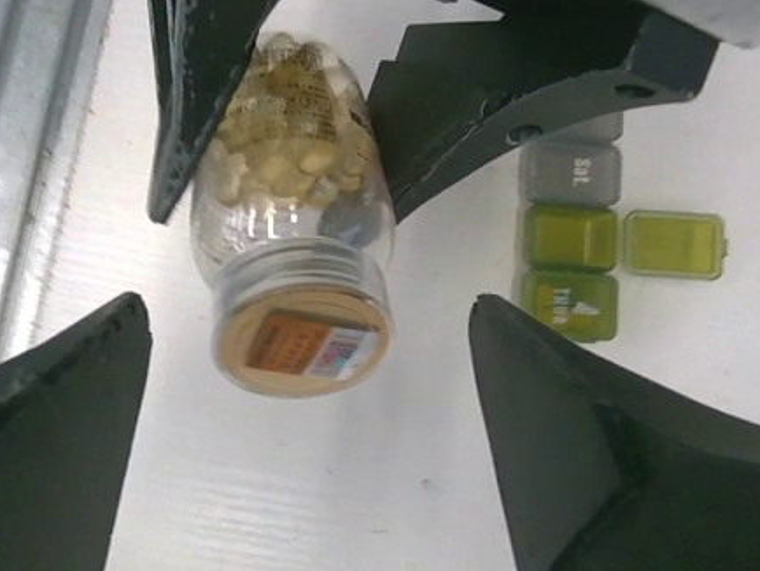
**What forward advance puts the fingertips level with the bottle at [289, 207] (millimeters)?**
17

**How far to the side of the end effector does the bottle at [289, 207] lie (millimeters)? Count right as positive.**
-5

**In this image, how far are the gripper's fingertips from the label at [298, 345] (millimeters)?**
9

